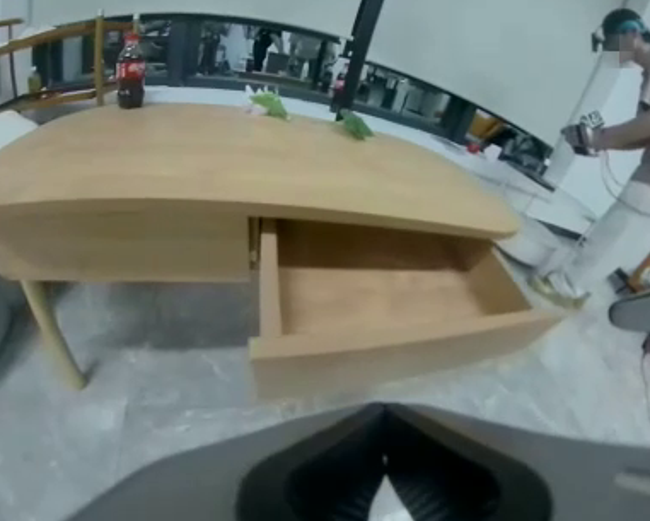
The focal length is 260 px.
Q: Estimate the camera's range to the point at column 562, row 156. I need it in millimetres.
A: 1360mm
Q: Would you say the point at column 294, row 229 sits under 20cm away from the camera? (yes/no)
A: No
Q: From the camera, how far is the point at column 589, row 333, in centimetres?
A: 79.5cm
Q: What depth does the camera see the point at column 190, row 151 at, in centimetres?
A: 29.7cm
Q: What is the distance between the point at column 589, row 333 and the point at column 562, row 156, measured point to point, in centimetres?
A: 140.3cm
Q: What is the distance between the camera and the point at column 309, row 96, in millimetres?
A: 1269mm
